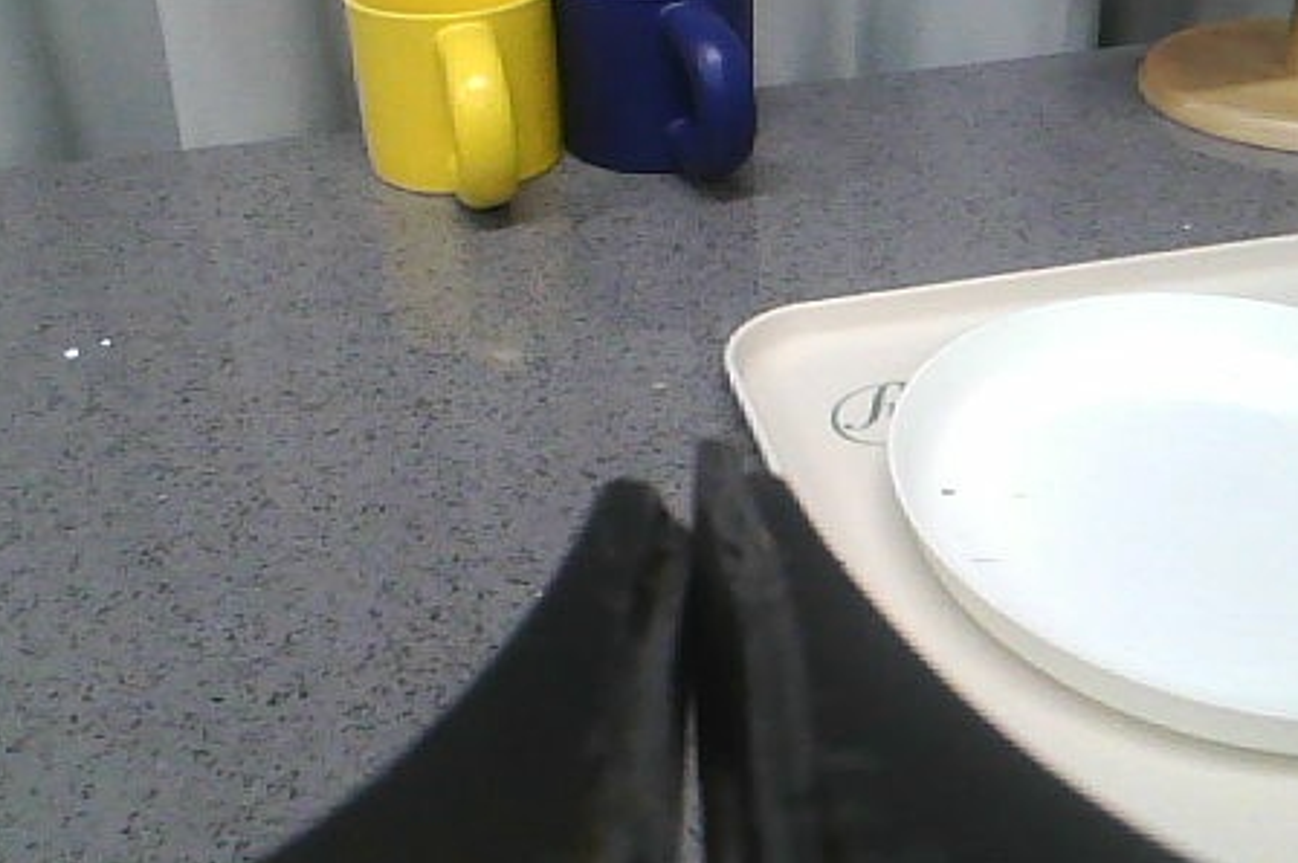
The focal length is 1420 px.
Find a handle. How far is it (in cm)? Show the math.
Location: (467, 44)
Endpoints: (467, 25), (491, 206)
Span in the image = √((491 - 467)² + (206 - 25)²) = 183 px
True span ≈ 7.3 cm
Depth = focal length × true span / span in the image = 1420 × 7.3 / 183 = 56.6 cm
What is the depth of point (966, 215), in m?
0.571
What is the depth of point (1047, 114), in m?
0.662
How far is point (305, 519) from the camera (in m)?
0.413
